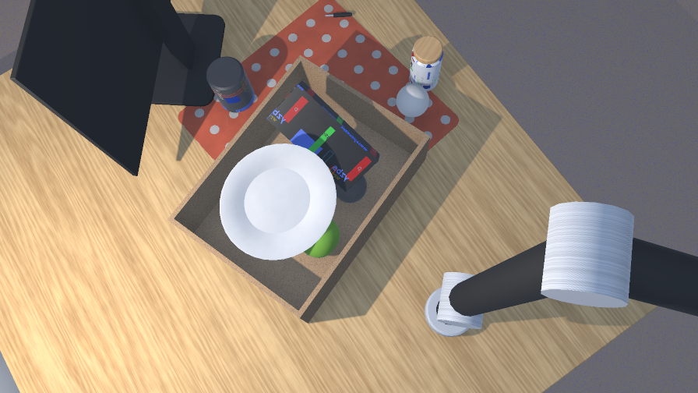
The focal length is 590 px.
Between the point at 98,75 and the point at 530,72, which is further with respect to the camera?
the point at 530,72

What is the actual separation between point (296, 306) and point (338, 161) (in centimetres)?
29.1

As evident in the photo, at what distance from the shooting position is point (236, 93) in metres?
1.16

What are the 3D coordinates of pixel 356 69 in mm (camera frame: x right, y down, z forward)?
(16, -270, 1253)

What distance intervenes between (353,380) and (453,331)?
0.20 m

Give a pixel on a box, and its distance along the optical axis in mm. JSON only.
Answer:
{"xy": [324, 135], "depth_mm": 1041}

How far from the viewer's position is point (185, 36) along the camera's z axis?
1209 mm

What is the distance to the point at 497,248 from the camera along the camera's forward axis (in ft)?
3.71

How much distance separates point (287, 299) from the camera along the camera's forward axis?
1119mm

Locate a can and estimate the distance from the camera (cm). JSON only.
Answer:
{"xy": [230, 84], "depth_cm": 113.5}

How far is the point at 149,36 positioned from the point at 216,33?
21.2cm

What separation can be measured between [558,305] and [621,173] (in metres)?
0.92

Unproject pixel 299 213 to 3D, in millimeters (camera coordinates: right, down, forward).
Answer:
(-89, 30, 1055)

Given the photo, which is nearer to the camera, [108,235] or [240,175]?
[240,175]

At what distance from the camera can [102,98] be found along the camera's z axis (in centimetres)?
93.8

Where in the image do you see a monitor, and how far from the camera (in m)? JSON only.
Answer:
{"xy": [115, 65], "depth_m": 0.976}

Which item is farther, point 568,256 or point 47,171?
point 47,171

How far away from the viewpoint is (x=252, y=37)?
1291mm

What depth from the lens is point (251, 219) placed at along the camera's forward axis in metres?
1.02

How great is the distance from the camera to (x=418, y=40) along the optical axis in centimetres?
112.0

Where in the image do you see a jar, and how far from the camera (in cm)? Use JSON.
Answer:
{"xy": [426, 62], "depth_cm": 111.3}
